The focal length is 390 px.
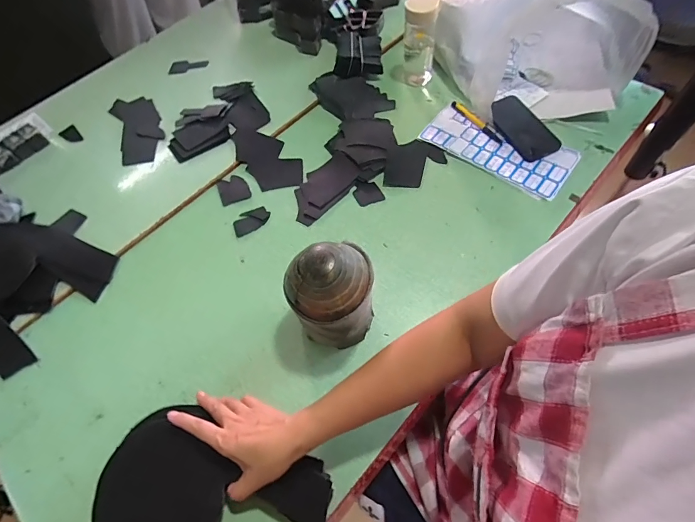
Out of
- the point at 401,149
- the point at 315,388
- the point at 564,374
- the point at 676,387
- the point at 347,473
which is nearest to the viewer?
the point at 676,387

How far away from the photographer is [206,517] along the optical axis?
45.9 cm

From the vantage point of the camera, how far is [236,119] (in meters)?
0.787

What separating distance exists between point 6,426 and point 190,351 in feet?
0.865

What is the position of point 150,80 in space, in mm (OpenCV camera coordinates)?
(-442, -405, 868)

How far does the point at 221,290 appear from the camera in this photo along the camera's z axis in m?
0.605

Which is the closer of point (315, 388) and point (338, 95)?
point (315, 388)

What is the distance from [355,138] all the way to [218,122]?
0.948ft

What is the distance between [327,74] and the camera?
2.679 ft

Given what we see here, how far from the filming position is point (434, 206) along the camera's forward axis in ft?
2.187

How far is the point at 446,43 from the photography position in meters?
0.760

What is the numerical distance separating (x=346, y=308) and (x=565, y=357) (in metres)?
0.237

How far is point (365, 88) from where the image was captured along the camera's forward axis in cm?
79.5

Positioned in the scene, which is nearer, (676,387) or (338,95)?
(676,387)

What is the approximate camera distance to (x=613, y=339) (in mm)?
226

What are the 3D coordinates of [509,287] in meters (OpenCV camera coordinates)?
(0.143, 0.024, 0.342)

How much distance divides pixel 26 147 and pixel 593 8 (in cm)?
108.5

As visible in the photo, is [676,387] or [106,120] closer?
[676,387]

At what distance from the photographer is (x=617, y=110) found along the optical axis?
27.26 inches

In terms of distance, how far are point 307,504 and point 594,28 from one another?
0.981 metres

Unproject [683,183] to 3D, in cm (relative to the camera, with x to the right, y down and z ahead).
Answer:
(19.6, -4.5, 22.5)

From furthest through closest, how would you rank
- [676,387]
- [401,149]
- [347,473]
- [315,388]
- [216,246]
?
[401,149] > [216,246] > [315,388] > [347,473] > [676,387]

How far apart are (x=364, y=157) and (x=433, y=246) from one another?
208 mm
